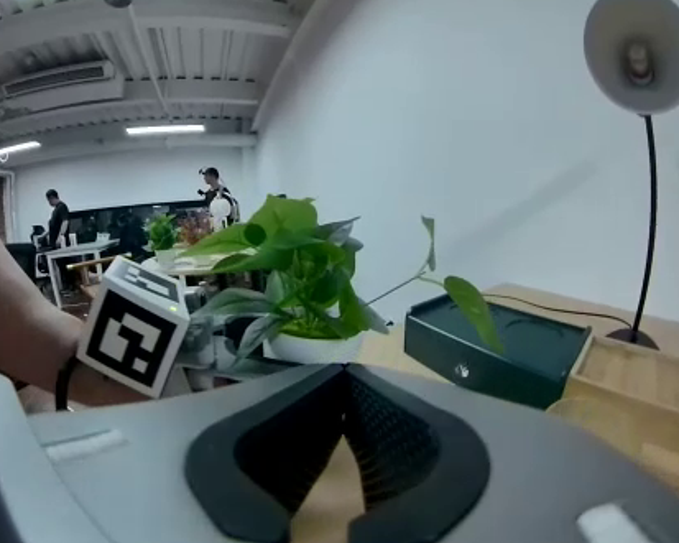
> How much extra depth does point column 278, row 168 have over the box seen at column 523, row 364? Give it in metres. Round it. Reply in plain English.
2.6 m more distance.
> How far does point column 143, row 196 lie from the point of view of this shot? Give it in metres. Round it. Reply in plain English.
Around 3.9 m.
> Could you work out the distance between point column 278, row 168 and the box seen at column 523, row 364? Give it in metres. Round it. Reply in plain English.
I'd say 3.0 m.
